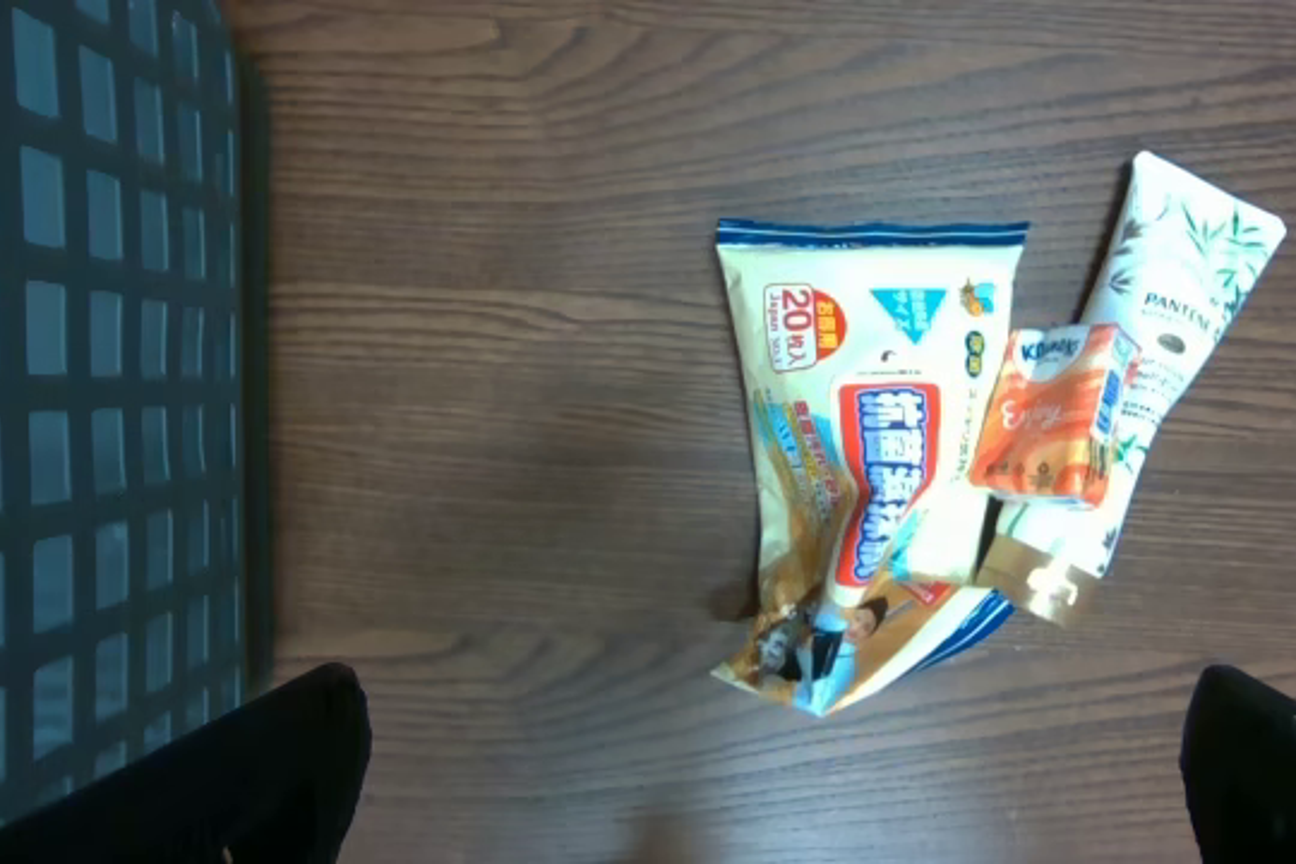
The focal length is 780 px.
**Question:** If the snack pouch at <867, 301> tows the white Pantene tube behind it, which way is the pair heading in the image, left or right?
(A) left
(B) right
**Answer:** A

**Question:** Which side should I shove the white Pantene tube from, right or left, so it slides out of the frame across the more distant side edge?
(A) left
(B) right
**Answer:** B

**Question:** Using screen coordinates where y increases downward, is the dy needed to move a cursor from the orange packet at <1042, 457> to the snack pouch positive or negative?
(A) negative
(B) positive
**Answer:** A

